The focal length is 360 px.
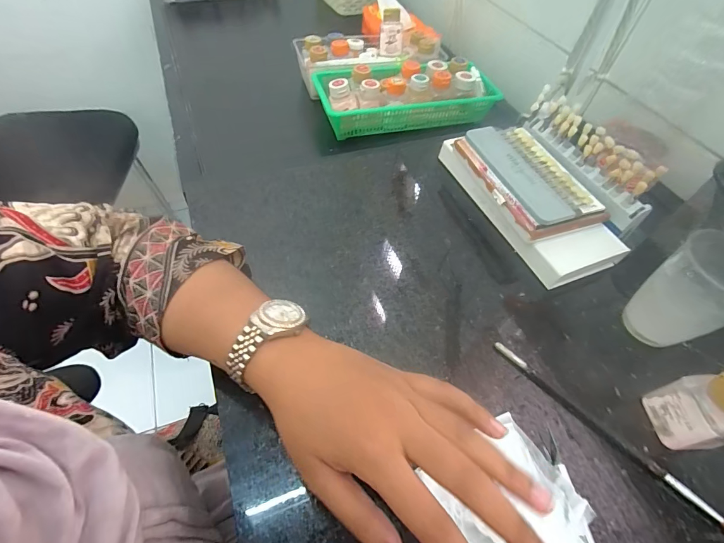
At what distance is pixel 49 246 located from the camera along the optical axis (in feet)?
0.787

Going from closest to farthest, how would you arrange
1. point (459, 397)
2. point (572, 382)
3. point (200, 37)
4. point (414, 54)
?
point (459, 397) < point (572, 382) < point (414, 54) < point (200, 37)

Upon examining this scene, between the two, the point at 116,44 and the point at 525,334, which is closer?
the point at 525,334

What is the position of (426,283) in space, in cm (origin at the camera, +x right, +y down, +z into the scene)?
(6.2, 1.2, 35.4)

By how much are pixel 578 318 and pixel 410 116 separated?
407 millimetres

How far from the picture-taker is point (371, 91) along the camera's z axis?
0.570 meters

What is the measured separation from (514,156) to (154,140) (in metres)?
1.054

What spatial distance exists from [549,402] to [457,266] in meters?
0.145

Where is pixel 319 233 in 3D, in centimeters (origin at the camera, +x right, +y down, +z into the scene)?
(-4.5, -4.0, 38.2)

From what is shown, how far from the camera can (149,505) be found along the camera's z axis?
0.676 ft

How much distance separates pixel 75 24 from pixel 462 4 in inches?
36.10

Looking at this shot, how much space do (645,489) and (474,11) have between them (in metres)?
0.868

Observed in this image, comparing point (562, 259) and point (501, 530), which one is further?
point (562, 259)

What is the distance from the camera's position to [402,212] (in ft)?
1.338

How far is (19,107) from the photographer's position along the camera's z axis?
965 millimetres

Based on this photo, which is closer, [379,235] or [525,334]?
[525,334]

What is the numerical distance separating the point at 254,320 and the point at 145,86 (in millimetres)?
1076

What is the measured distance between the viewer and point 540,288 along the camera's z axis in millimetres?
362

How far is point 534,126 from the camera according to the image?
0.442 m

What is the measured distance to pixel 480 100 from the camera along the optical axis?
60.4 cm

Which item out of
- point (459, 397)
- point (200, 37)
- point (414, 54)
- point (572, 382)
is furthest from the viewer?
point (200, 37)

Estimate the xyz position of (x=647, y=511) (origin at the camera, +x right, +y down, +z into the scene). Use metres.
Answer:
(0.197, 0.166, 0.252)

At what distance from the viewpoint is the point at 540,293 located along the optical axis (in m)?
0.359
